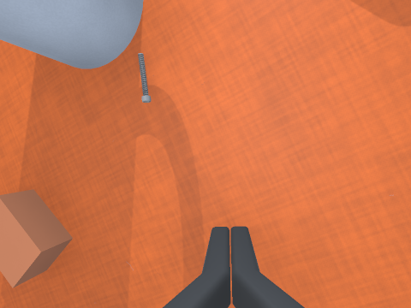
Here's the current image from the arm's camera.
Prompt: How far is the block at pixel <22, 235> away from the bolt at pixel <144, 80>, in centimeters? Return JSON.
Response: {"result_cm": 10.9}

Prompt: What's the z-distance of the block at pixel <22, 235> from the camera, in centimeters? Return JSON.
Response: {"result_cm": 13.5}

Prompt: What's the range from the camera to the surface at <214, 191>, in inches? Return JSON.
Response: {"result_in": 4.5}

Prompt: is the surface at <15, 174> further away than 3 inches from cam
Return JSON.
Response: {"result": true}

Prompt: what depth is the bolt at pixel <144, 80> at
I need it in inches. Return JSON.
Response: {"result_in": 4.9}

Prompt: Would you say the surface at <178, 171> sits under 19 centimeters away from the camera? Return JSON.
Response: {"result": true}

